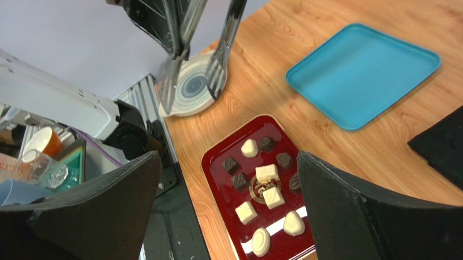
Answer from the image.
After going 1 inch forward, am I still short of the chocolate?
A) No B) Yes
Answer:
B
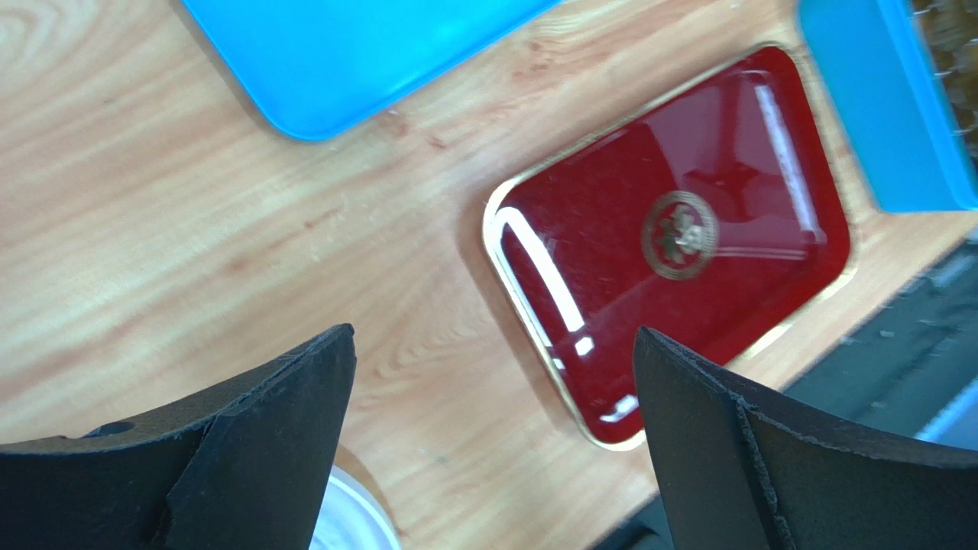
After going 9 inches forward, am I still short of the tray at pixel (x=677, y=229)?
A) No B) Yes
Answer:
A
